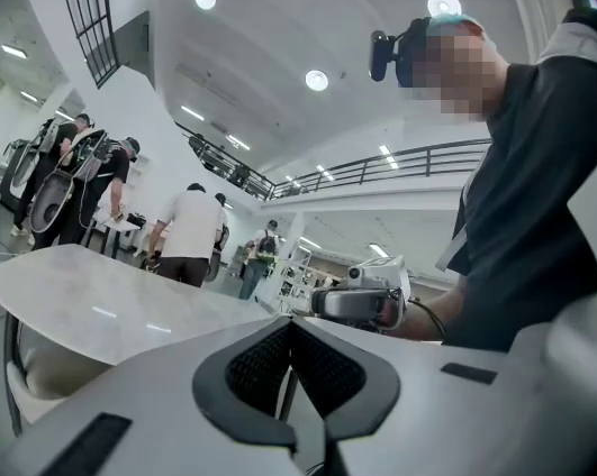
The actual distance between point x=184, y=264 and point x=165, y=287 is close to 0.70m.
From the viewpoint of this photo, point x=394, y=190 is 2.48m away.
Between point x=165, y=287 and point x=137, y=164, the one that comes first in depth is point x=165, y=287.
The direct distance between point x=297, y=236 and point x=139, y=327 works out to 3.83m.
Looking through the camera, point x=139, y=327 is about 0.35m away.
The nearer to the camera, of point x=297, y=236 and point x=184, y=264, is point x=184, y=264.
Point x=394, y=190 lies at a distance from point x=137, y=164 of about 4.86m.
